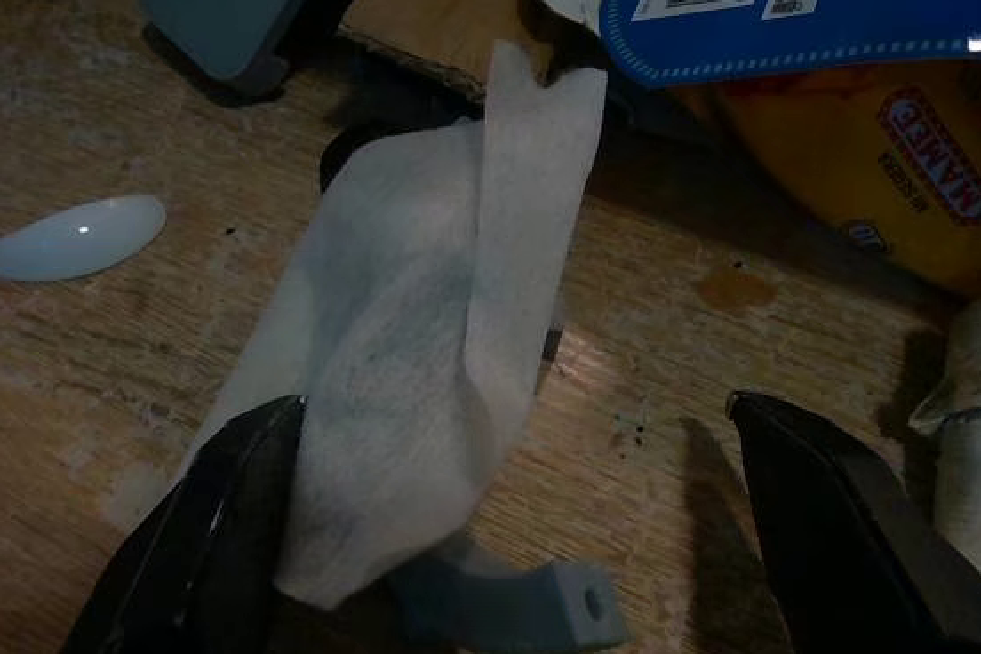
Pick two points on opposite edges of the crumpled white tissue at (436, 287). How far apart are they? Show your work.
Actual size ≈ 7.8 cm
Edge pixels: (279, 587), (542, 85)
Size in pixels = √((542 - 279)² + (587 - 85)²) = 567 px
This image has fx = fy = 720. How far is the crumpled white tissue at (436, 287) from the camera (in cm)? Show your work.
Distance from the camera = focal length × actual size / size in pixels = 720 × 7.8 / 567 = 9.9 cm
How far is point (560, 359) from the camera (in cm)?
15.1
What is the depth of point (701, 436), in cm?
14.1
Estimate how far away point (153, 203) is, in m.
0.17
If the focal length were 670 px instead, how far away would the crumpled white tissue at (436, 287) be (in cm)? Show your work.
Distance from the camera = focal length × actual size / size in pixels = 670 × 7.8 / 567 = 9.2 cm
